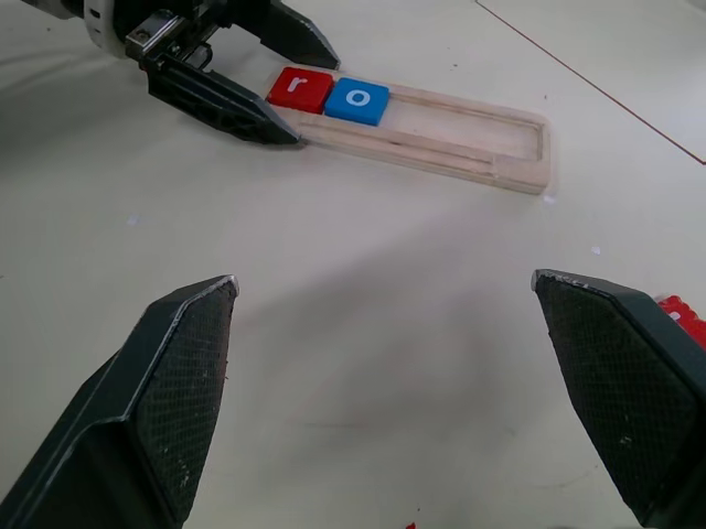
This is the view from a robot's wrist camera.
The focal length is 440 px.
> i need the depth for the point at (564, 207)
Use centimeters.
Roughly 22.0 centimeters.
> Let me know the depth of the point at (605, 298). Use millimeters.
Roughly 76 millimeters.
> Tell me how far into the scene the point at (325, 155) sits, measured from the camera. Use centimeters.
Roughly 23.6 centimeters.
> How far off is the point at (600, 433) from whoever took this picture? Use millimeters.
Roughly 76 millimeters.
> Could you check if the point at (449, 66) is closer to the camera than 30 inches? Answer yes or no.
Yes.
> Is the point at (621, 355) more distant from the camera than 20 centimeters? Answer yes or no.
No.
